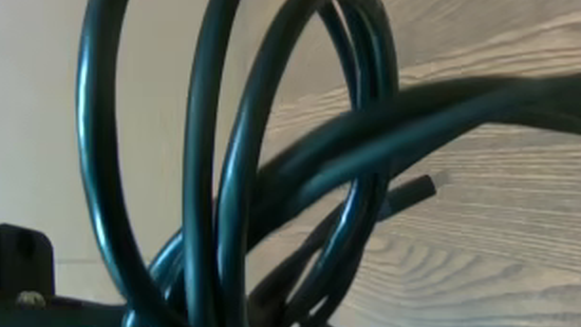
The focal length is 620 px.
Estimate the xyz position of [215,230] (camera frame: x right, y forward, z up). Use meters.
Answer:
(-0.011, 0.095, -0.010)

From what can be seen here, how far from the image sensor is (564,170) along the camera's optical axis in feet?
1.264

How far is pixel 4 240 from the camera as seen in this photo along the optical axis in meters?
0.169

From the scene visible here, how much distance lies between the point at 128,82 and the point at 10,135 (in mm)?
178

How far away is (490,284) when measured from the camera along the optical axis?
45.0 centimetres

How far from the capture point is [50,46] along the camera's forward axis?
0.900 metres

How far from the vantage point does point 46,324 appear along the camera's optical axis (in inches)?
4.58

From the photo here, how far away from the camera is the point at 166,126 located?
96.1cm

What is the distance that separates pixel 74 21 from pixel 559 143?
73.2cm

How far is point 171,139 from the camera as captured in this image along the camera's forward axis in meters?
0.964

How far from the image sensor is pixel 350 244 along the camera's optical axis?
0.398 feet

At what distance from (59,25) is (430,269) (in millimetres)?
650

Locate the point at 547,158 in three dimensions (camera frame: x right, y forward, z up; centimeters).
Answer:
(17.2, 40.0, 0.3)

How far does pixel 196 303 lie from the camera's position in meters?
0.095

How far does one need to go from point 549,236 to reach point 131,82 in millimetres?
702

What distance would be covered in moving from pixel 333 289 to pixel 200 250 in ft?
0.138

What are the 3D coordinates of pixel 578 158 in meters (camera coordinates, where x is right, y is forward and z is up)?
(0.181, 0.376, 0.003)
